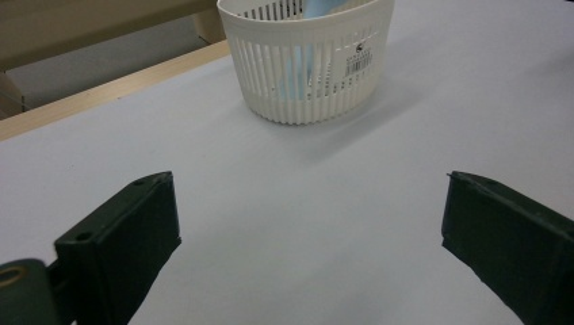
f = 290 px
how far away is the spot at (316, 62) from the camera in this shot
230 millimeters.
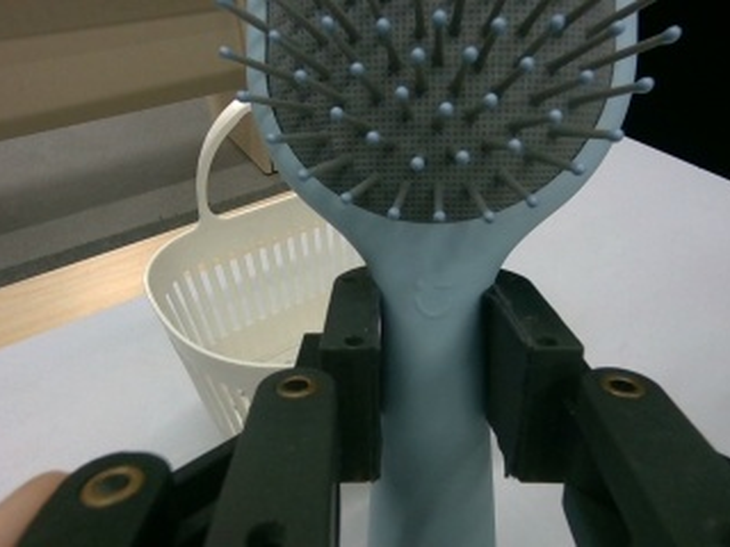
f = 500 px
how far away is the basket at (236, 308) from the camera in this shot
277 millimeters.
